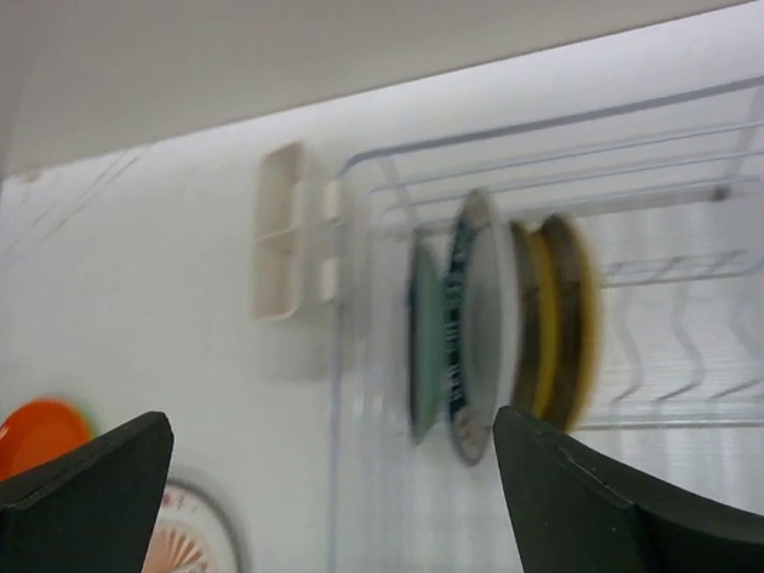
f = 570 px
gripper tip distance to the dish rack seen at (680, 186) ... 40.9 centimetres
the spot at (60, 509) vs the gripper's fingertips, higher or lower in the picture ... lower
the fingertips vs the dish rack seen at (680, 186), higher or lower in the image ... lower
